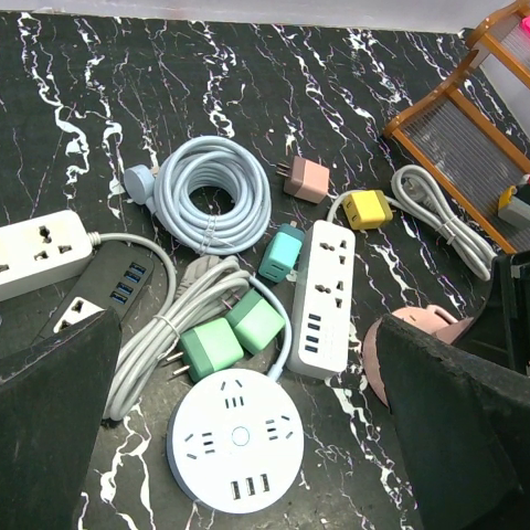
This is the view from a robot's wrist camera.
If the gripper had to move its fingertip point to the small light-green plug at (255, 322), what x, y, z displacement in mm along the camera axes (x right, y down, z forward) would that be?

[5, 30, 238]

Identify the black USB strip and give its position relative to the camera as x, y, z in mm, using the axes x right, y down, z forward.

[-115, 11, 360]

Could you work out the 3D offset from the gripper's fingertips to the teal adapter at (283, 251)? Three numbers please, in mm, along the camera axes: x right, y down, z forward.

[32, -35, 265]

